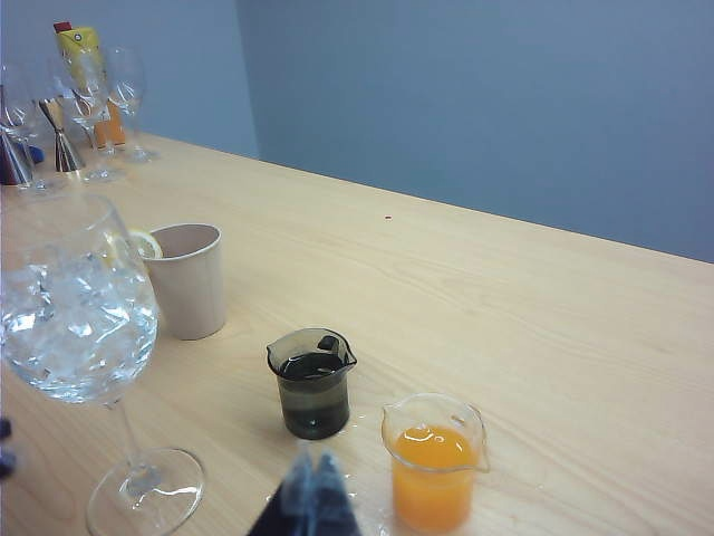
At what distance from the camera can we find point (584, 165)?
5.205 feet

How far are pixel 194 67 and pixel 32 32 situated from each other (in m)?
0.676

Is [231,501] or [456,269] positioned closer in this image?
[231,501]

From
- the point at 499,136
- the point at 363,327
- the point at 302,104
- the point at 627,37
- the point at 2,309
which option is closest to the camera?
the point at 2,309

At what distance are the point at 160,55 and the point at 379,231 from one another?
6.126 ft

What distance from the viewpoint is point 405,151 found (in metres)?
2.020

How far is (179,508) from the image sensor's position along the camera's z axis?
1.072ft

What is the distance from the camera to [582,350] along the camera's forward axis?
0.446m

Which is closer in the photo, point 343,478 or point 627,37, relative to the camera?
point 343,478

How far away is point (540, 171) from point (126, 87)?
4.152 feet

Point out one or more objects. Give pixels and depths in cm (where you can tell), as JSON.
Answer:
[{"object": "coconut rum", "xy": [315, 369], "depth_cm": 36.9}, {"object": "orange beaker", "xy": [435, 465]}]

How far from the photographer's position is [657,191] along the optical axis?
1481 millimetres

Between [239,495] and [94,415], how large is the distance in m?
0.152

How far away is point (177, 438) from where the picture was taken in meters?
0.378

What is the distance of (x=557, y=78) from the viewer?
153.1 cm

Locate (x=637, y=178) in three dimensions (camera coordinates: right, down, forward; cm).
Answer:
(80.7, -26.0, 150.0)

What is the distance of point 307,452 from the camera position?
1.185 feet

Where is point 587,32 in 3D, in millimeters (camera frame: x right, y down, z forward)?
(628, -654, 1430)
